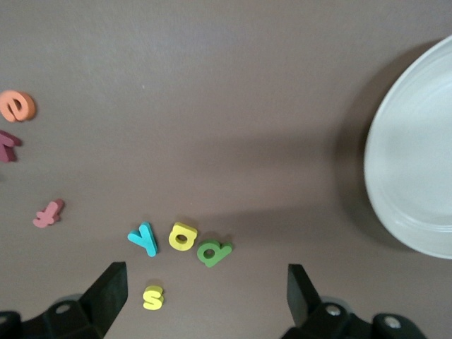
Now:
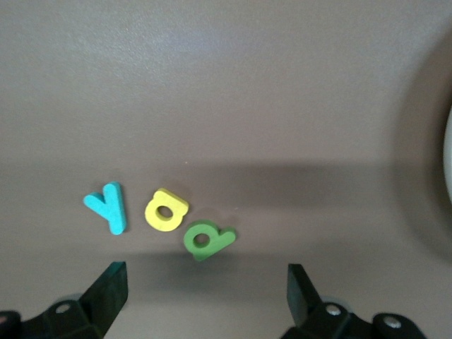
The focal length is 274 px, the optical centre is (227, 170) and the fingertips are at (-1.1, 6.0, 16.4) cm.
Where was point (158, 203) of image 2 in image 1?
[176, 233]
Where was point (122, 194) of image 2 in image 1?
[152, 230]
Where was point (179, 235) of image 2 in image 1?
[193, 252]
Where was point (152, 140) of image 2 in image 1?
[166, 192]
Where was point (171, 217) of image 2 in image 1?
[187, 241]
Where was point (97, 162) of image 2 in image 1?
[132, 211]
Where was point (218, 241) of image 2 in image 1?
[221, 253]
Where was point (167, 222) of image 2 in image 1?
[184, 245]
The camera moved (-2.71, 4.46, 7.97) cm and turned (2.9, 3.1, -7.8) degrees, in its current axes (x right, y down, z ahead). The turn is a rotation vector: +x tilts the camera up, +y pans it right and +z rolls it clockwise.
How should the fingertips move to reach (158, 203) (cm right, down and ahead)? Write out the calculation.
Match in image 1: (176, 233)
Lens distortion: small
Corrected for the turn = (176, 233) rotated by (-2.9, -3.1, 7.8) degrees = (151, 240)
Parallax in y = 240 − 203 = 37 px
Pixels from centre = 240 − 170 = 70 px
Depth = (focal length × move down − pixels from centre × move ahead) ÷ parallax = (274 × 4.46 − 70 × 7.97) ÷ 37 = (1222.04 − 557.9) ÷ 37 = 664.14 ÷ 37 = 17.9 cm
Right of the camera = (x − centre x) × depth ÷ focal length = (158 − 227) × 17.9 ÷ 274 = -4.5 cm
Down from the camera = (y − centre y) × depth ÷ focal length = (203 − 170) × 17.9 ÷ 274 = 2.2 cm
Offset = (right, down, depth) − fingertips = (-4.5, 2.2, 17.9) − (-1.1, 6.0, 16.4) = (-3.4, -3.8, 1.5) cm
Between the fingers? no
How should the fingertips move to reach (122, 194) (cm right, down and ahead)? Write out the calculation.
Match in image 1: (152, 230)
Lens distortion: small
Corrected for the turn = (152, 230) rotated by (-2.9, -3.1, 7.8) degrees = (126, 234)
Parallax in y = 234 − 194 = 40 px
Pixels from centre = 234 − 170 = 64 px
Depth = (focal length × move down − pixels from centre × move ahead) ÷ parallax = (274 × 4.46 − 64 × 7.97) ÷ 40 = (1222.04 − 510.08) ÷ 40 = 711.96 ÷ 40 = 17.8 cm
Right of the camera = (x − centre x) × depth ÷ focal length = (122 − 227) × 17.8 ÷ 274 = -6.8 cm
Down from the camera = (y − centre y) × depth ÷ focal length = (194 − 170) × 17.8 ÷ 274 = 1.6 cm
Offset = (right, down, depth) − fingertips = (-6.8, 1.6, 17.8) − (-1.1, 6.0, 16.4) = (-5.7, -4.4, 1.4) cm
Between the fingers? no
